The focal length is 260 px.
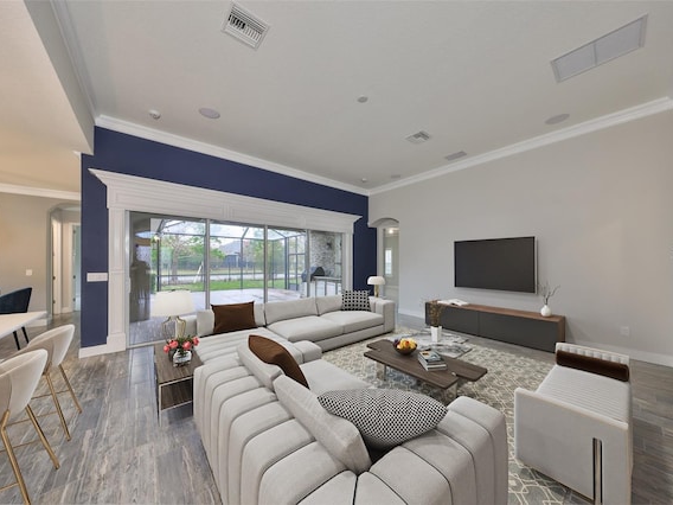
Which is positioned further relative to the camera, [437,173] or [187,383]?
[437,173]

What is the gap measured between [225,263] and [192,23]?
139 inches

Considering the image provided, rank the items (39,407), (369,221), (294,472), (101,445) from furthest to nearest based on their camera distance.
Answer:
(369,221)
(39,407)
(101,445)
(294,472)

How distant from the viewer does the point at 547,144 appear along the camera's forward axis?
13.4 ft

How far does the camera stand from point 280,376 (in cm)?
147

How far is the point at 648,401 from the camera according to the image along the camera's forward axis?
2442 millimetres

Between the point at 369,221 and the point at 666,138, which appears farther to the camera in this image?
the point at 369,221

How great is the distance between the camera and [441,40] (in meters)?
2.28

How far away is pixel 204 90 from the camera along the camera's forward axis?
292 cm

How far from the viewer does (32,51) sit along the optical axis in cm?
183

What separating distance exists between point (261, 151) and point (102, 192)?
240cm

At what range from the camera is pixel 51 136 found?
3.11 m

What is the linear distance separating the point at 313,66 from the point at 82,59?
2228 mm

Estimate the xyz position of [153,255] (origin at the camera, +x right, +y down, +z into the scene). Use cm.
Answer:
(-300, 5, 416)

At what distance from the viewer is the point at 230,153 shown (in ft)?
15.0

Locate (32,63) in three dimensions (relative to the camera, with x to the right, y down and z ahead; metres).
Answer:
(-2.35, -1.46, 1.95)

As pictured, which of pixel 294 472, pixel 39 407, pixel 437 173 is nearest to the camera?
pixel 294 472

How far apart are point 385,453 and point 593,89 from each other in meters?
4.30

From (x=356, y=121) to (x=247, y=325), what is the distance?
10.5 ft

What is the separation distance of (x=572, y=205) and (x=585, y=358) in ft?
9.32

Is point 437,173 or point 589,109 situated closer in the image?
point 589,109

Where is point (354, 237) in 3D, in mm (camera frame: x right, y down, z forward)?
(484, -397, 6762)

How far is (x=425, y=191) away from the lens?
5.76 metres
